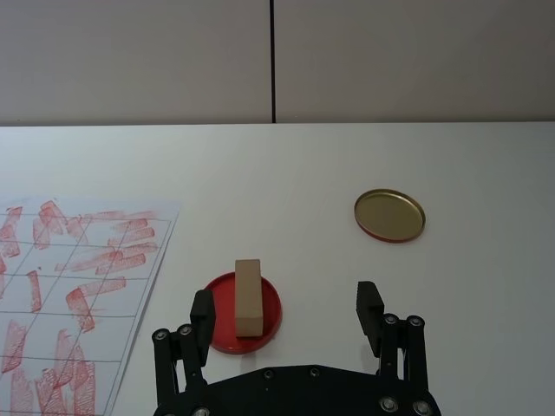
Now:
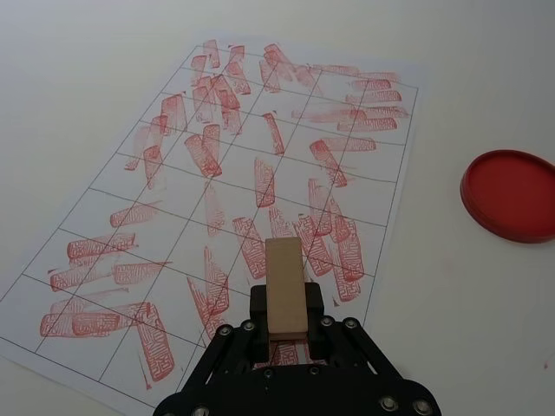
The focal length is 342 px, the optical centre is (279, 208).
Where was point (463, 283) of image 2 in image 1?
hidden
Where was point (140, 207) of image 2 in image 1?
out of view
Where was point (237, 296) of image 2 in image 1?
out of view
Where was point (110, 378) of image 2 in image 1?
out of view
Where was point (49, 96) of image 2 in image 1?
out of view
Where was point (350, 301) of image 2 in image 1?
out of view
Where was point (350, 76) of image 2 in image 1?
[115, 220]
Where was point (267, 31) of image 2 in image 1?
[49, 188]
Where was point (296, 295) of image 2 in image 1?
out of view
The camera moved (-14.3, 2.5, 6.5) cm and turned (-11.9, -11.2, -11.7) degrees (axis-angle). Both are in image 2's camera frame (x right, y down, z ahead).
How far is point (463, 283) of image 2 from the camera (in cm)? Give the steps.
Match in image 1: hidden, so can't triangulate
Depth by eye ≈ 19.3 cm
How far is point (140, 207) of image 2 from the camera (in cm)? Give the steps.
Match in image 1: out of view, so can't triangulate
Depth by eye ≈ 22.4 cm
